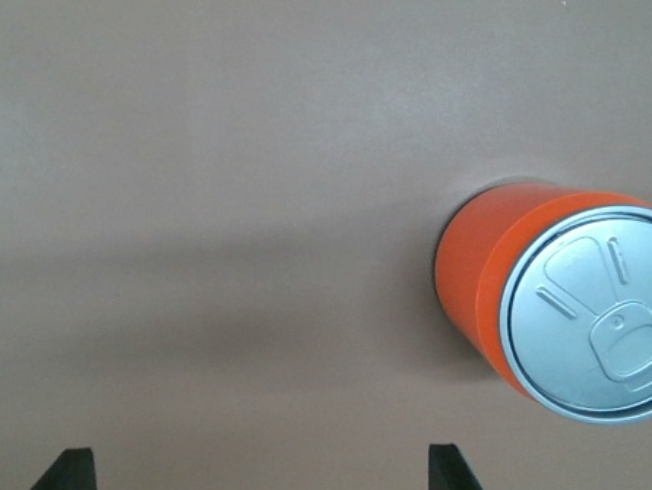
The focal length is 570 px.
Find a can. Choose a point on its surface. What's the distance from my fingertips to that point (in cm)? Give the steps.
Where the fingertips would meet: at (263, 454), depth ≈ 16.4 cm
Can: at (591, 297), depth ≈ 41.9 cm
Forward = object depth - fingertip depth = 41.9 - 16.4 = 25.5 cm
Right of the fingertips ≈ 22.7 cm
Down from the fingertips ≈ -2.3 cm
Total distance = sqrt(forward^2 + right^2 + down^2) = sqrt(25.5^2 + 22.7^2 + (-2.3)^2) = 34.2 cm
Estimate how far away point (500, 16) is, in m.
0.58
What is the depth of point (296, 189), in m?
0.61
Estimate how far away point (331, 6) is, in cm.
58.6
